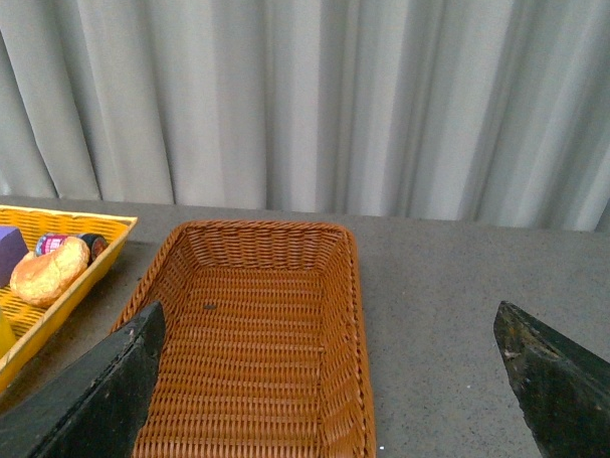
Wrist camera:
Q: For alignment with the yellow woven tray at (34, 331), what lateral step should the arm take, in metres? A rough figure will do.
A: It's 0.26 m left.
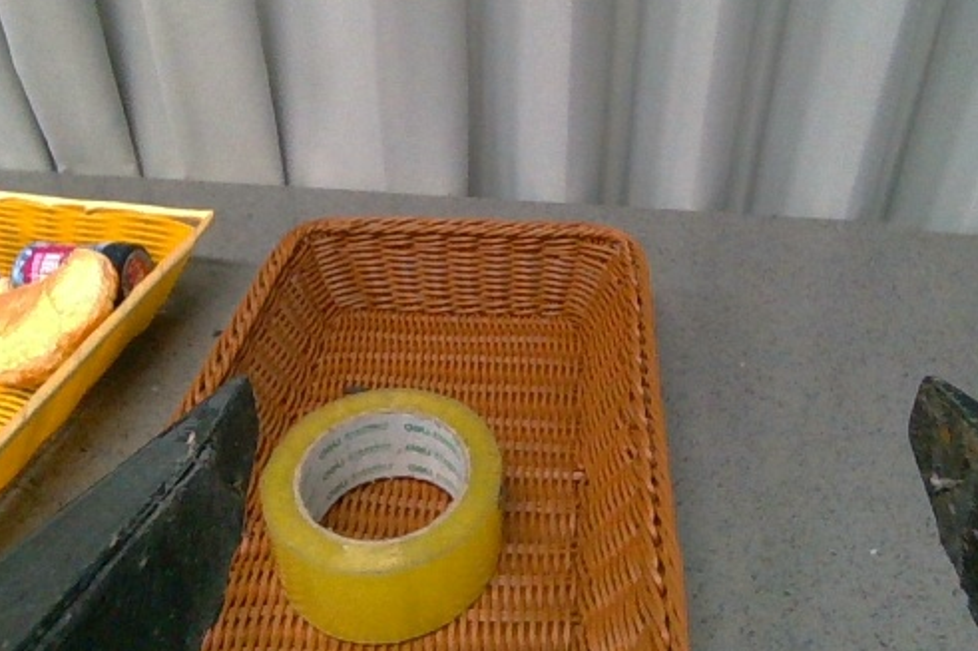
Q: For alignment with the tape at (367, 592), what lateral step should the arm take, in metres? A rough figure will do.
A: It's 0.06 m left.
